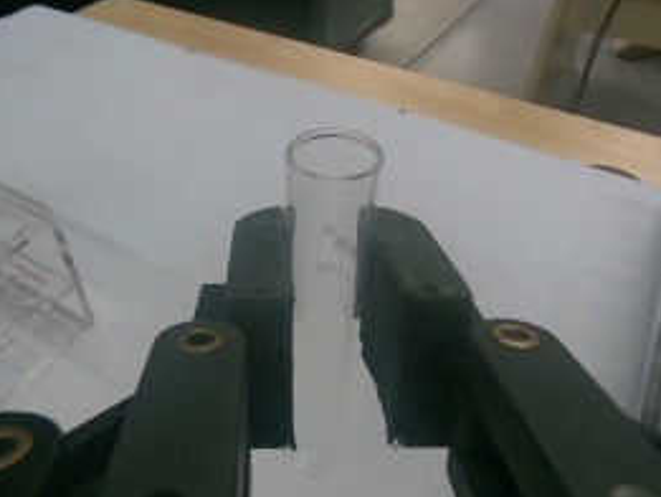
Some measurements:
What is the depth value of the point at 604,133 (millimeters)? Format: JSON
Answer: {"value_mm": 451}
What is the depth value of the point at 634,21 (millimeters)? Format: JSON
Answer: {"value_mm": 1321}
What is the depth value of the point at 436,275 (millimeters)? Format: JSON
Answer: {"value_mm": 80}
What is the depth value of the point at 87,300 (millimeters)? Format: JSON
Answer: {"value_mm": 253}
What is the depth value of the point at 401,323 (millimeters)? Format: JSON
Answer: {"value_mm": 79}
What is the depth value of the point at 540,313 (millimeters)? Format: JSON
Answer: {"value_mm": 286}
